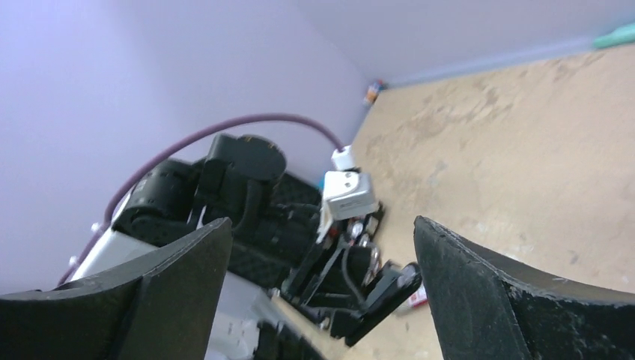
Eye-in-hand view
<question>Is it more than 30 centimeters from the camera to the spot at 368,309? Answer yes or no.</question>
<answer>yes</answer>
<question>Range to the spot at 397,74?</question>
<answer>approx. 96.4 centimeters</answer>
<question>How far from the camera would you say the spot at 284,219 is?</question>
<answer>approx. 33.8 centimeters</answer>
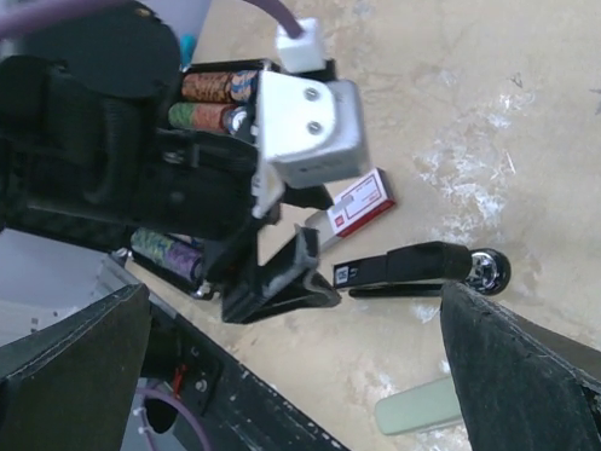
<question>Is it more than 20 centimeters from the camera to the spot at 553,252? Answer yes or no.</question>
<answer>yes</answer>
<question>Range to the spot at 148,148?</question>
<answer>approx. 24.6 centimeters</answer>
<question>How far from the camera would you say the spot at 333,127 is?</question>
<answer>approx. 22.6 centimeters</answer>
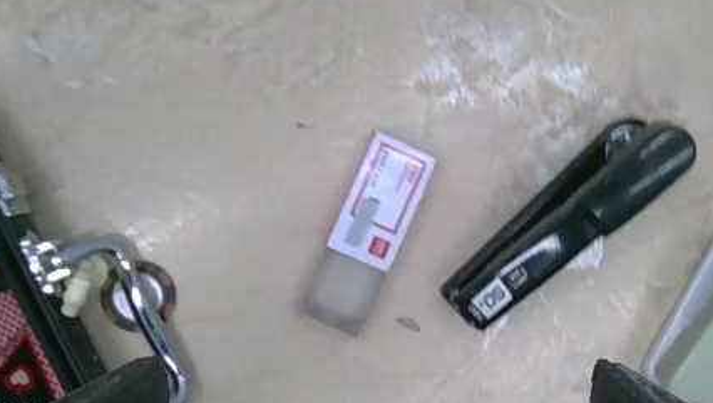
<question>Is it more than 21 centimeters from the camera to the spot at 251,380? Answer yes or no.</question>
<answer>yes</answer>
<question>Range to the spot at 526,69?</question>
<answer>approx. 40.6 centimeters</answer>
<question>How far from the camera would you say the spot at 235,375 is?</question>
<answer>approx. 40.7 centimeters</answer>
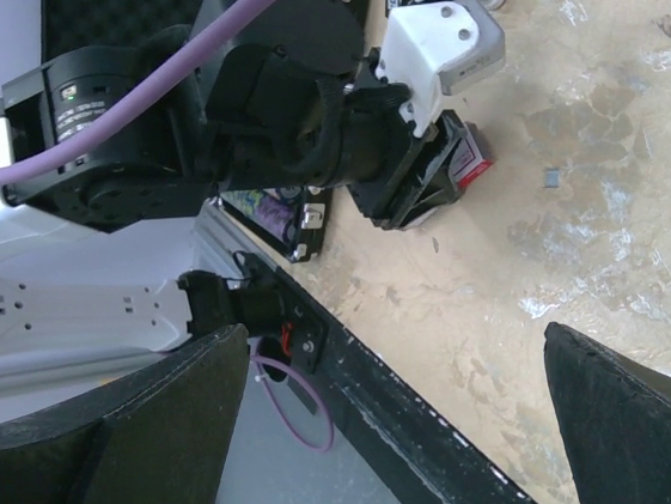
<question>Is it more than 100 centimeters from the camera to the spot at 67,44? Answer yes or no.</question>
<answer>no</answer>
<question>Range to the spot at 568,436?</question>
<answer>approx. 11.9 centimeters</answer>
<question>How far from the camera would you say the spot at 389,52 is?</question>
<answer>approx. 31.0 centimeters</answer>
